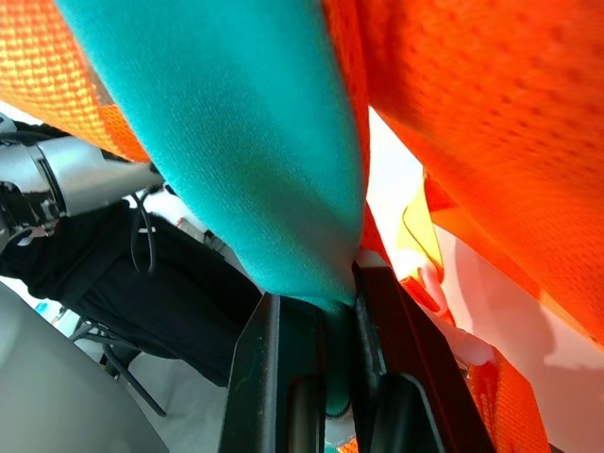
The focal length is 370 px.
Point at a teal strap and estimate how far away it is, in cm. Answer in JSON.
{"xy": [227, 87], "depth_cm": 5.4}
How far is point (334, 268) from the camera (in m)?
0.066
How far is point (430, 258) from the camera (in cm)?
25.6
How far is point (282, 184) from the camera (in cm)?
6.1
